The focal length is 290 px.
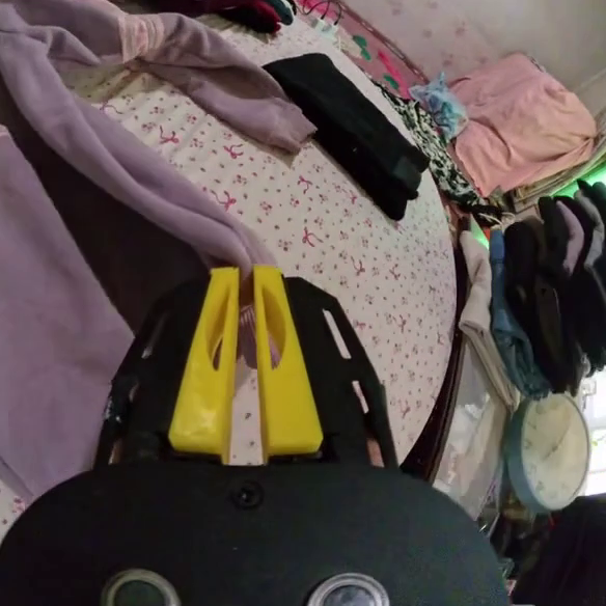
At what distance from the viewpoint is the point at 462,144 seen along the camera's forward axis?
1366 mm

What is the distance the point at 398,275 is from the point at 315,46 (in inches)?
27.14

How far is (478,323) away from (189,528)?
1.902ft

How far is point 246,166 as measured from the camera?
0.35 m

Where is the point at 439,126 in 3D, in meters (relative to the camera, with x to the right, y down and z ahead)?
(0.766, -0.890, 1.294)

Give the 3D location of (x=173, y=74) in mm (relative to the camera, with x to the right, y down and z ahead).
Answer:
(-173, -330, 306)

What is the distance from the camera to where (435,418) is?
470 millimetres

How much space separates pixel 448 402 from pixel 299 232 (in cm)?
38.7

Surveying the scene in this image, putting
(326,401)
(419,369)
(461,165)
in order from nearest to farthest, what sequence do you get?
1. (326,401)
2. (419,369)
3. (461,165)

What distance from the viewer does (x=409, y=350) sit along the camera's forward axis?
0.45m

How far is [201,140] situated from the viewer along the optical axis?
31.7 centimetres

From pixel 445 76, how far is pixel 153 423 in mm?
2789

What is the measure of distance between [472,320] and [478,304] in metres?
0.04

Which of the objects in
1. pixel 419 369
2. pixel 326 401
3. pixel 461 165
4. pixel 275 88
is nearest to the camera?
pixel 326 401

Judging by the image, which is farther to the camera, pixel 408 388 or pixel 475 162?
pixel 475 162

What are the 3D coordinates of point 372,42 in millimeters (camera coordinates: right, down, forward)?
(532, -1597, 1366)

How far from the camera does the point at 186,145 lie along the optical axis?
302 mm

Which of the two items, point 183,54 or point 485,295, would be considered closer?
point 183,54

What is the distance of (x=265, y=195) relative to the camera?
0.35 metres

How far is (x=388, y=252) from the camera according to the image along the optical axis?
486 mm

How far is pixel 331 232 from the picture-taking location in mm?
411

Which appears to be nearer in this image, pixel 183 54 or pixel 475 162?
pixel 183 54

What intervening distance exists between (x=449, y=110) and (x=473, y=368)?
1377 mm
